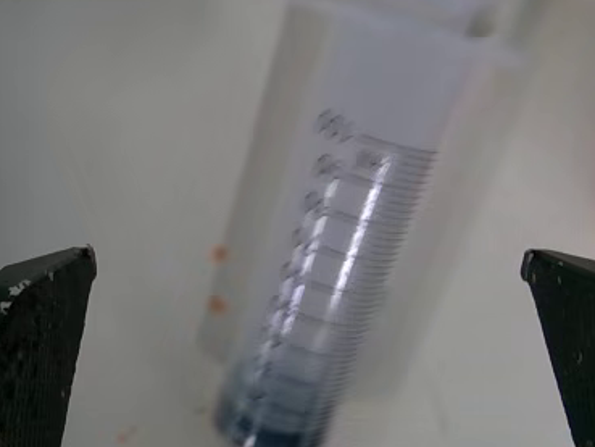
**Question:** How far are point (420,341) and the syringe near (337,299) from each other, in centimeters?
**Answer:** Approximately 3.4 cm.

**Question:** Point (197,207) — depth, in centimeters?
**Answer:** Close to 18.2 cm.

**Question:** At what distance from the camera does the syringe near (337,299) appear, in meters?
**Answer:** I'd estimate 0.162 m.

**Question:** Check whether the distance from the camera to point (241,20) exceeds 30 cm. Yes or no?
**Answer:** No

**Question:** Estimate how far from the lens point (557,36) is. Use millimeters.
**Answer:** It's 157 mm away.

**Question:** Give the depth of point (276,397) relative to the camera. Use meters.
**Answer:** Roughly 0.169 m.

